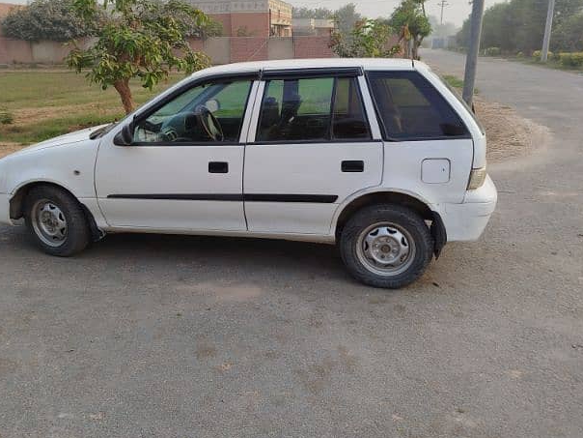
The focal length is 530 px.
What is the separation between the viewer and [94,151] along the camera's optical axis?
14.8 feet

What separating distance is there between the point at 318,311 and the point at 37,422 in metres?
1.96

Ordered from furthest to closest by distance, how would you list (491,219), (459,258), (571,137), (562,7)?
1. (562,7)
2. (571,137)
3. (491,219)
4. (459,258)

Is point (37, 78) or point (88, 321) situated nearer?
point (88, 321)

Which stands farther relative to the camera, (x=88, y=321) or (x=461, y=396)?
(x=88, y=321)

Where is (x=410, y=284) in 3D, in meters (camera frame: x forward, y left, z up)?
(4.39, -0.96, -0.53)

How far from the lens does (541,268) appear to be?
473 cm

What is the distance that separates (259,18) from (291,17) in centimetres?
3015

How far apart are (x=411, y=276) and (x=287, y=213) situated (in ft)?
3.61

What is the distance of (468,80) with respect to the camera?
30.7 feet

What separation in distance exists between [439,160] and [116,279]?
110 inches

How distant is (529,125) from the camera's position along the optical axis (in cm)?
1241

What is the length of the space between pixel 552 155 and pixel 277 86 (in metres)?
6.76

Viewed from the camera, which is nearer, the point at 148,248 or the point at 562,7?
the point at 148,248

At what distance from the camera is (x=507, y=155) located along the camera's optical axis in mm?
9331

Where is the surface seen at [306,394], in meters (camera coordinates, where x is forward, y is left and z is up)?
(3.07, -0.08, -0.98)

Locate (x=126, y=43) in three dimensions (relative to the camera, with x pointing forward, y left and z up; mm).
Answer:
(8589, 2728, 2911)

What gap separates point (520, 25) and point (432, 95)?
6478cm

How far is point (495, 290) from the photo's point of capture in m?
4.33

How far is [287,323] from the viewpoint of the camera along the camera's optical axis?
12.5 ft

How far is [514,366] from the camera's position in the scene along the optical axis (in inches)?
131

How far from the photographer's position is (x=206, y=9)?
60.6 meters

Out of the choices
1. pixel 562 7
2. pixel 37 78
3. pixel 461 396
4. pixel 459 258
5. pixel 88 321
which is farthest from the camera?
pixel 562 7
